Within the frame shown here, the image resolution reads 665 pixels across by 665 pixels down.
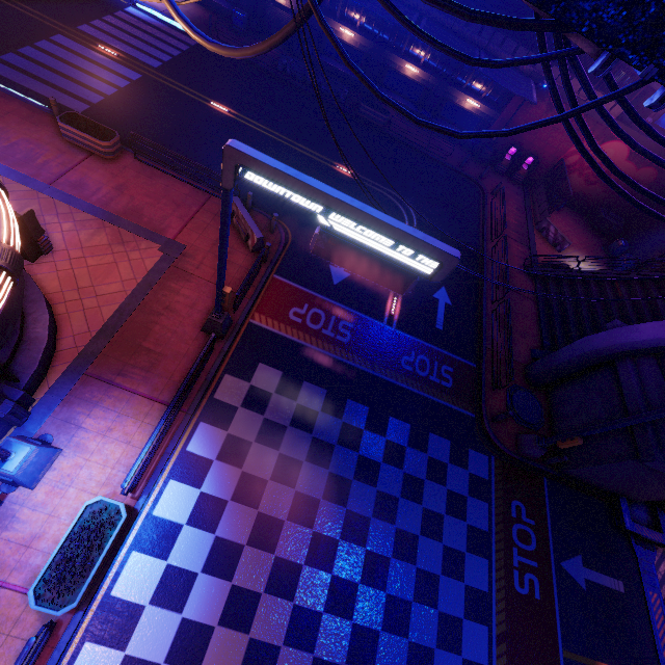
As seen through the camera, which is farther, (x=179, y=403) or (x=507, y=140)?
(x=507, y=140)

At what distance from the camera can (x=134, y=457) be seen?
9602 millimetres

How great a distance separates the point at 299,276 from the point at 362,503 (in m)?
9.48

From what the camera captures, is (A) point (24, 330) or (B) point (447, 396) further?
(B) point (447, 396)

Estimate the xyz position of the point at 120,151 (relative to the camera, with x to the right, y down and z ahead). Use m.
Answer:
(-9.41, -8.03, 14.73)

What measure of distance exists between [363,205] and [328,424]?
26.4ft

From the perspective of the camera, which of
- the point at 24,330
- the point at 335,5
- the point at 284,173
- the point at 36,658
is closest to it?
the point at 284,173

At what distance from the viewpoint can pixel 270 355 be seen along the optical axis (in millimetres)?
12734

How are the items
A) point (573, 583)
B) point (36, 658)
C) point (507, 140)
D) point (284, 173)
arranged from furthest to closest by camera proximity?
point (507, 140)
point (573, 583)
point (36, 658)
point (284, 173)

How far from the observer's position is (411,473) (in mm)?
12281

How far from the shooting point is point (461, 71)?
2322 cm

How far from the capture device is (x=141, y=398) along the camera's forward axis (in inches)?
410

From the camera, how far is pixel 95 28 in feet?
62.6

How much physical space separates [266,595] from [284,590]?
0.50 metres

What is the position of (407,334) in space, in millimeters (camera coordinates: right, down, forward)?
(3515, 73, 15516)

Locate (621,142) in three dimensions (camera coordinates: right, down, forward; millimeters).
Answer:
(20643, -13527, 23719)

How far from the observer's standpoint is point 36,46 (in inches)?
663

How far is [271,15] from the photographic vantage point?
23.9 m

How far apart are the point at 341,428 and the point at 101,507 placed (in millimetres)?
7305

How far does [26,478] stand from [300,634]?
817 centimetres

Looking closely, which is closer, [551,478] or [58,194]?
[58,194]

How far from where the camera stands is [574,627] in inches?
452

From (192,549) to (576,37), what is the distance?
536 inches
